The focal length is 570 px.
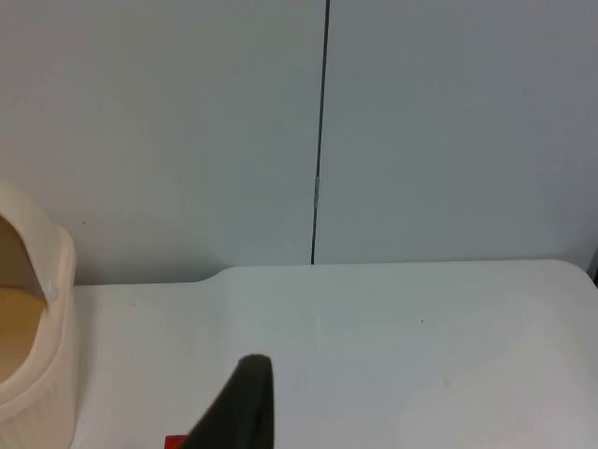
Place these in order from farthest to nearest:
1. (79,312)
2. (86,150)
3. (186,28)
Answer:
(79,312) → (86,150) → (186,28)

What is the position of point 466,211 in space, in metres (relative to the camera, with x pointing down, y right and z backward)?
(-0.036, 0.210, -0.711)

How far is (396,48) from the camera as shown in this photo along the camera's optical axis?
55.4 cm

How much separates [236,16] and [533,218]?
1.471 ft

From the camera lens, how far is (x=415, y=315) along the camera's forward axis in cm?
70.0

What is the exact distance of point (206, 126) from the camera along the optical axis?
1.951 ft

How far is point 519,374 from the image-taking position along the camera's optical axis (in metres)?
0.632

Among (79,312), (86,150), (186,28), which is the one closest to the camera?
(186,28)

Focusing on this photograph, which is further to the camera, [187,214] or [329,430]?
[187,214]

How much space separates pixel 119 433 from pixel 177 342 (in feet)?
0.401

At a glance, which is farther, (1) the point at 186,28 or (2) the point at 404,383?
(2) the point at 404,383

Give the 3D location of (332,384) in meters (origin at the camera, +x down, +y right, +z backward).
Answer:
(0.156, 0.037, -0.616)

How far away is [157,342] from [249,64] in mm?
326

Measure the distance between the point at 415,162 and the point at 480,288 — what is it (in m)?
0.205

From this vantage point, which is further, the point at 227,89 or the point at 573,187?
the point at 573,187

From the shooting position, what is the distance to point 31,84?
0.550m

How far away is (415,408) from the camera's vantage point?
0.595m

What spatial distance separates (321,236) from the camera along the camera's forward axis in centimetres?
71.9

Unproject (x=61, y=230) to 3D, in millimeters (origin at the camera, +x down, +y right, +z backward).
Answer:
(-11, -243, -589)

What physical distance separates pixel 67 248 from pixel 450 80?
0.419 metres

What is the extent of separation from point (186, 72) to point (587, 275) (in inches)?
22.68

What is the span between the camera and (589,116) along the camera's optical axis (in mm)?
628

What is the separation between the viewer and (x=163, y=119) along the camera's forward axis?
1.919ft
